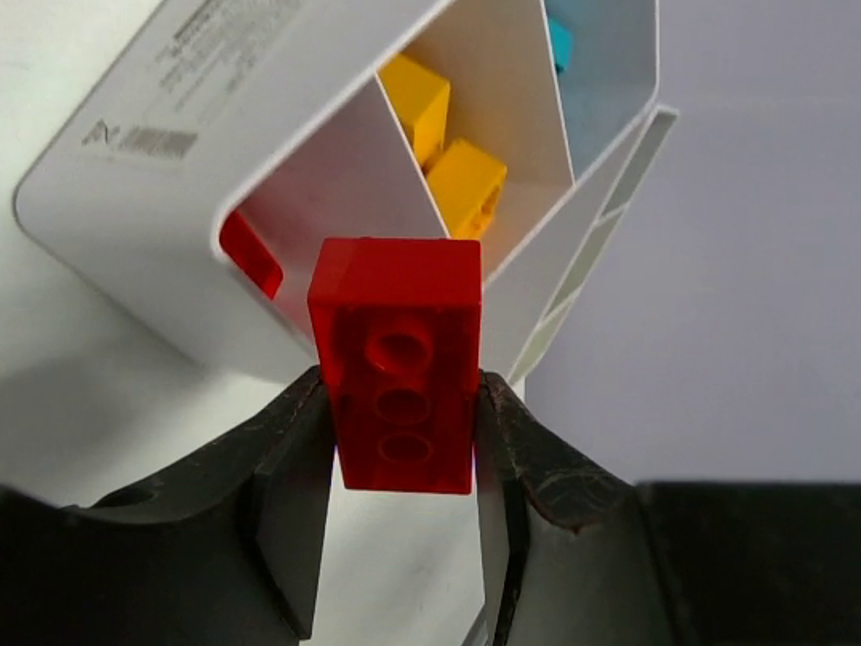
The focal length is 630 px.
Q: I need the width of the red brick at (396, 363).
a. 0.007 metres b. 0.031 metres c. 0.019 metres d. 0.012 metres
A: b
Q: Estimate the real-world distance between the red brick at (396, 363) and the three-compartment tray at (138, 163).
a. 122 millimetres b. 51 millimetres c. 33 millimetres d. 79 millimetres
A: d
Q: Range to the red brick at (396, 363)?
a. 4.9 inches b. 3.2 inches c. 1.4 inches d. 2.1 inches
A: a
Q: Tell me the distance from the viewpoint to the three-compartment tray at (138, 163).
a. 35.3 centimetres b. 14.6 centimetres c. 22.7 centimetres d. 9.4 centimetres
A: b
